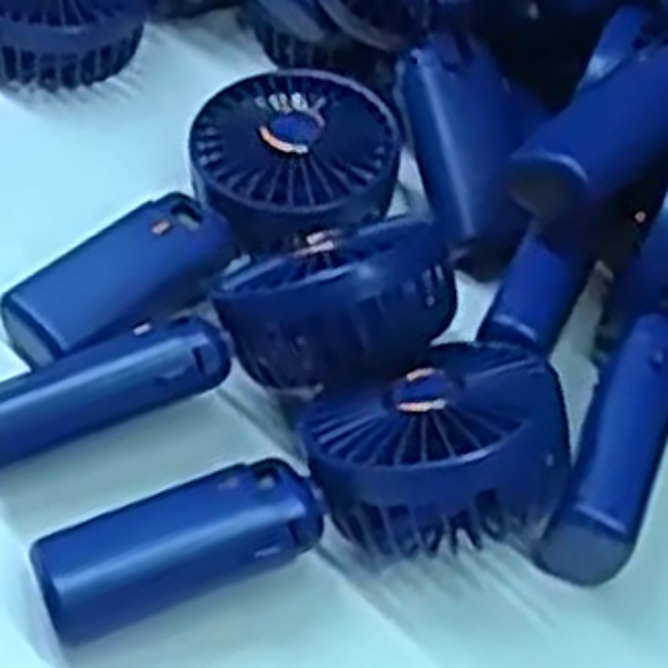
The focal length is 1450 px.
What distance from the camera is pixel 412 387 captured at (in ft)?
1.619

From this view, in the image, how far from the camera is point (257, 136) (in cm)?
60.5

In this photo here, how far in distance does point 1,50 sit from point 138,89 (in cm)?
7.2

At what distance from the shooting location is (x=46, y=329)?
555 mm

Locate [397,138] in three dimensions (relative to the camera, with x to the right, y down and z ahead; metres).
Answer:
(0.027, -0.084, 0.627)

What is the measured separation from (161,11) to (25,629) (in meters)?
0.339

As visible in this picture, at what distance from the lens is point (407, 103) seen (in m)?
0.623

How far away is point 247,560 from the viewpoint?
18.39 inches

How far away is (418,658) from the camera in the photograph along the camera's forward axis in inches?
19.22

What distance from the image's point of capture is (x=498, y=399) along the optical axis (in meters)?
0.487

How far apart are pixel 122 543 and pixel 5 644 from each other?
5.4 centimetres

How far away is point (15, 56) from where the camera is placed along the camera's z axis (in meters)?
0.665

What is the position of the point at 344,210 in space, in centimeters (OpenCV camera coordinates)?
(0.4, -5.0, 59.2)

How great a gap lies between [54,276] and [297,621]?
0.547 ft

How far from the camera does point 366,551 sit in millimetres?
511

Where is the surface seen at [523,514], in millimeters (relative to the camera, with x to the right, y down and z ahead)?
(61, 58, 486)
